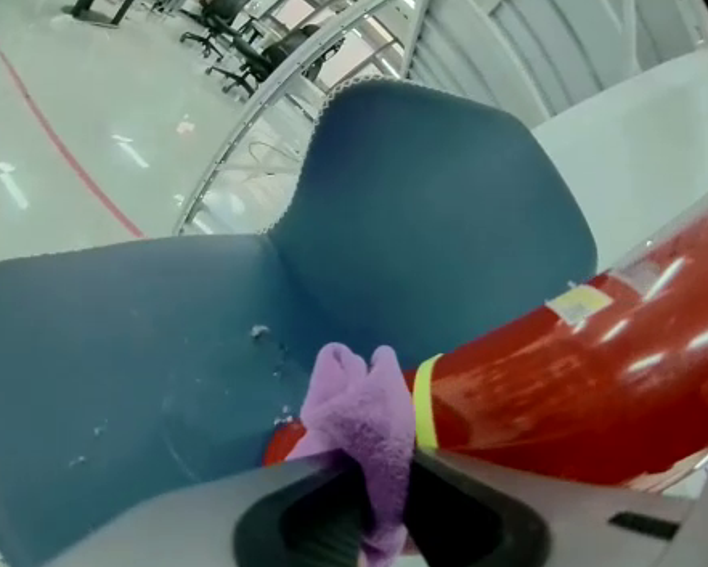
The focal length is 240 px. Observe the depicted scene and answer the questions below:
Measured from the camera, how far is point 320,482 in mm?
65

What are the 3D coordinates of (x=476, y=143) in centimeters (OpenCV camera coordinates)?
(14.0, -17.4, 25.7)

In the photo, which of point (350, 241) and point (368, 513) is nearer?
point (368, 513)

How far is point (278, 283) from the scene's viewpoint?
306 millimetres

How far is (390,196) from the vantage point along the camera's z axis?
0.924ft

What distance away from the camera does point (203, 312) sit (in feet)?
0.697

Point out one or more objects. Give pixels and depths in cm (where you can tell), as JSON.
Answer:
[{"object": "yellow band", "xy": [423, 399]}, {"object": "purple cloth", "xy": [360, 423], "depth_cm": 8.4}]

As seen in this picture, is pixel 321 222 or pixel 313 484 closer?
pixel 313 484

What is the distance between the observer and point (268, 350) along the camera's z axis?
0.233 metres

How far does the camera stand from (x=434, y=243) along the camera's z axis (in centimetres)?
27.9

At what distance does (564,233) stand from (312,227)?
331 millimetres

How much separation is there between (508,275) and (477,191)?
4.21 inches

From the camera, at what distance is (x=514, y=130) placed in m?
0.262

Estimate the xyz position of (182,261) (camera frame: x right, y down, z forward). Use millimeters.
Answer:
(-177, -28, 232)

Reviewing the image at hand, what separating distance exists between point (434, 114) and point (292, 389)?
1.112 ft

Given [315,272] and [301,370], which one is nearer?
[301,370]

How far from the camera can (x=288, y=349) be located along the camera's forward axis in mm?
251
